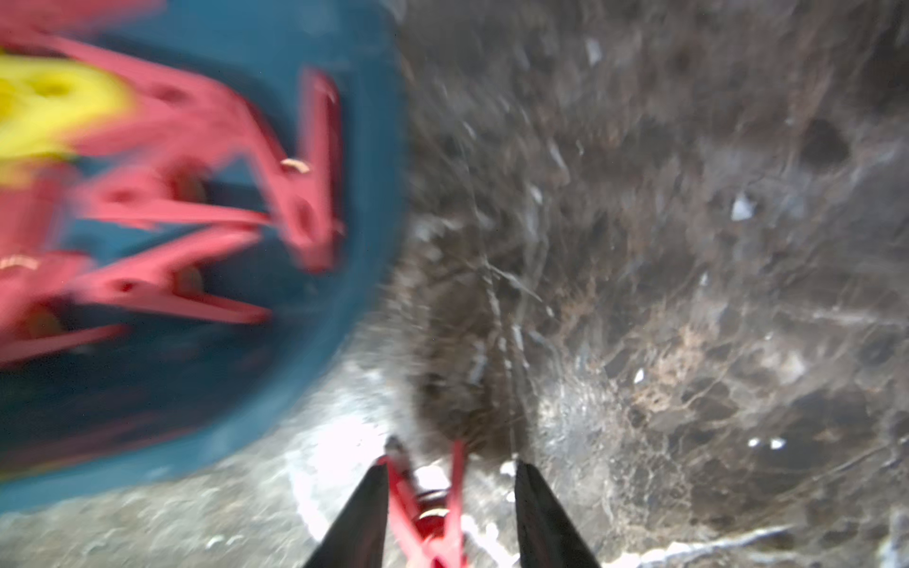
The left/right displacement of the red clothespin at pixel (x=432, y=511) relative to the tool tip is 0.7 cm left.
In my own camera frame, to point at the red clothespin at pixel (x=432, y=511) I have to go down.
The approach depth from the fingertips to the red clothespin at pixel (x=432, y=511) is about 1.0 cm.
